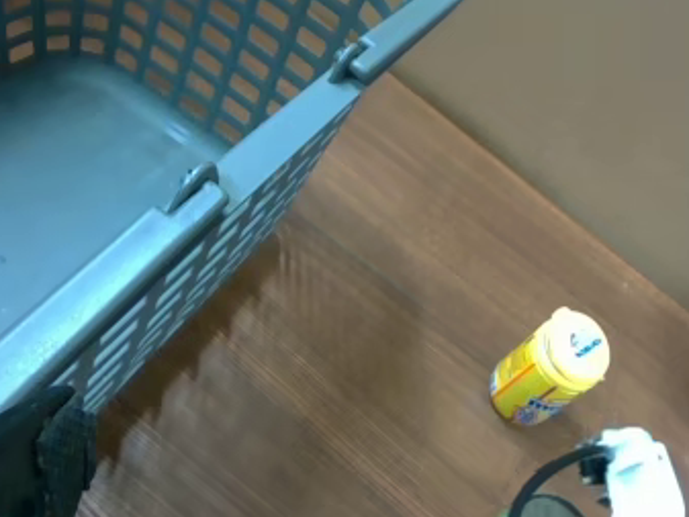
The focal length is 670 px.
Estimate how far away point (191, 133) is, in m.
0.544
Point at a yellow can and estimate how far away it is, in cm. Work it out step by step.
Pixel: (548, 370)
Edges: (524, 342), (574, 398)
Apparent span = sqrt((574 - 524)^2 + (398 - 342)^2) = 75 px
True span: about 5.3 cm
Distance = focal length * true span / apparent span = 670 * 5.3 / 75 = 47.3 cm
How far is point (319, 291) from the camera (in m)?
0.533
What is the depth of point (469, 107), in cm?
74.7
